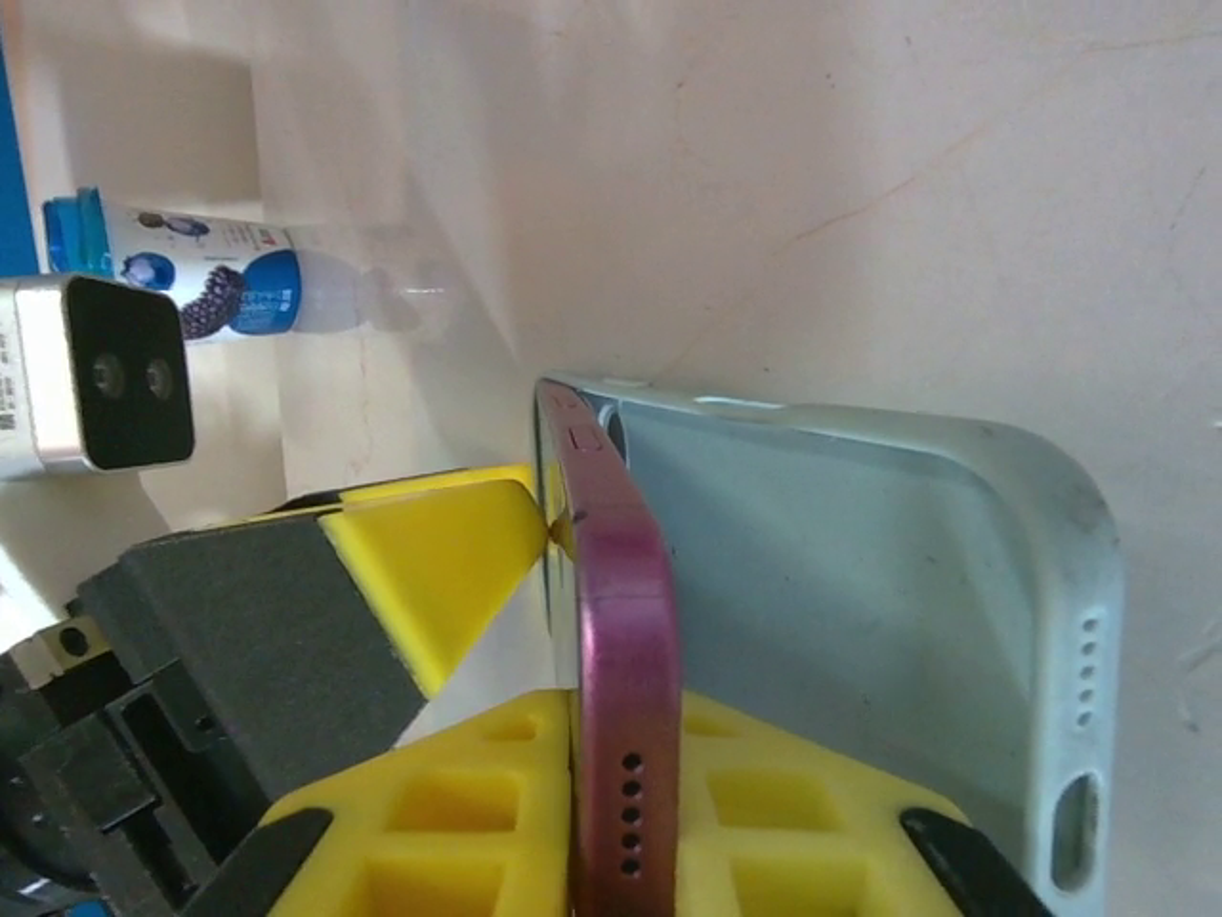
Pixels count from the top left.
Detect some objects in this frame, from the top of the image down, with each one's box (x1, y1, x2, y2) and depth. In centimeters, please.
- silver black camera: [0, 275, 195, 480]; 15.9 cm
- light blue phone case: [558, 376, 1123, 917]; 11.4 cm

